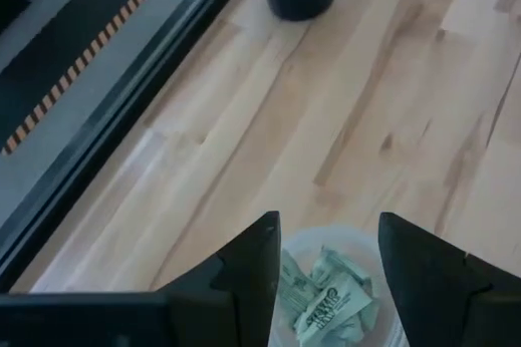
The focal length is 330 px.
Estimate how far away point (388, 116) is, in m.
0.328
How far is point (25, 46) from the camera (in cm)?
189.2
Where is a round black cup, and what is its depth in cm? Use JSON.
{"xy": [299, 2], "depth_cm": 37.6}
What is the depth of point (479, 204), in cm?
27.9
